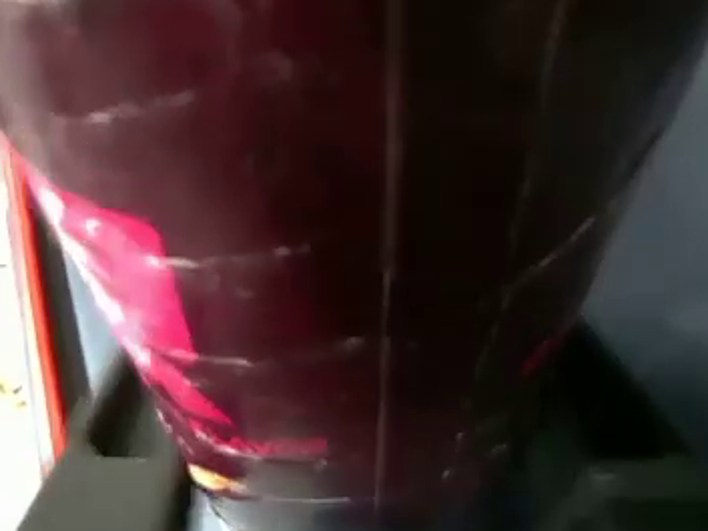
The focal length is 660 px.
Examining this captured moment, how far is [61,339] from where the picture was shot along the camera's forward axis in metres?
0.198

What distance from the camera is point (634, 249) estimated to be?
220 millimetres

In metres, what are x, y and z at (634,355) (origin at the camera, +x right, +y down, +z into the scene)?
(0.082, 0.027, 0.197)

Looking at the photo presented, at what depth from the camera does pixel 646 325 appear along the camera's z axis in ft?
0.665

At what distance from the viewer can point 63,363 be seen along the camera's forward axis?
194 mm

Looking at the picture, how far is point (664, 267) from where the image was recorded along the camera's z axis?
0.216 meters

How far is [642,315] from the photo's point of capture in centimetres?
20.5

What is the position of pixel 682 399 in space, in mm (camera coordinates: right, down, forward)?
(92, 38, 189)

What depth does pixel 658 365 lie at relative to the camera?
0.195 m

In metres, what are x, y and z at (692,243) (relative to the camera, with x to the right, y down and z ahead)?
(0.110, -0.007, 0.221)

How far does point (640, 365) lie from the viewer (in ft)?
0.641

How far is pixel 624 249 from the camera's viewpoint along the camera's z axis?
22.0cm
